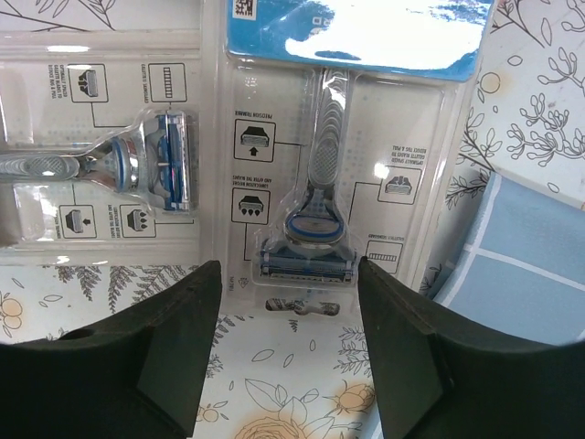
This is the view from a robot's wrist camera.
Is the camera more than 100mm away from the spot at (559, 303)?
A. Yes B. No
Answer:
A. Yes
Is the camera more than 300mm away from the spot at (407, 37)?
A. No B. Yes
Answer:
A. No
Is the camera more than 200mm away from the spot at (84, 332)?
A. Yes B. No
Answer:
B. No
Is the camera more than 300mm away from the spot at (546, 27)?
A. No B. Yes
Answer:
A. No
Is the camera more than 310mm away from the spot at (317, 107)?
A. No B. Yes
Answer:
A. No
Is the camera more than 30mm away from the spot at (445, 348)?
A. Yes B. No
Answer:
A. Yes
